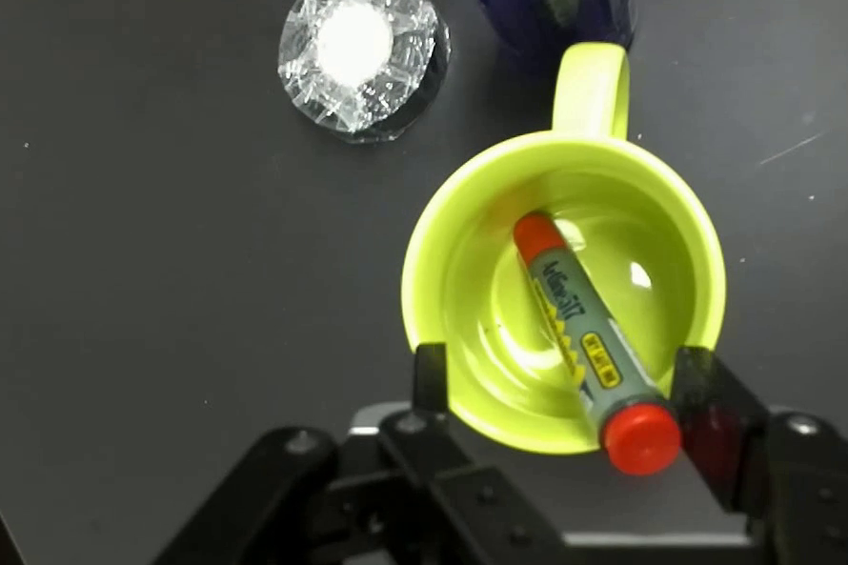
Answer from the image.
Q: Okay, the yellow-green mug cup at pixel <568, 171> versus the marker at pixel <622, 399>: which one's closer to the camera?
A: marker
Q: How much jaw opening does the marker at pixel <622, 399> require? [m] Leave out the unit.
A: 0.017
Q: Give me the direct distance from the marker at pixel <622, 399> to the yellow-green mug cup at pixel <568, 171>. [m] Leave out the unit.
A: 0.075
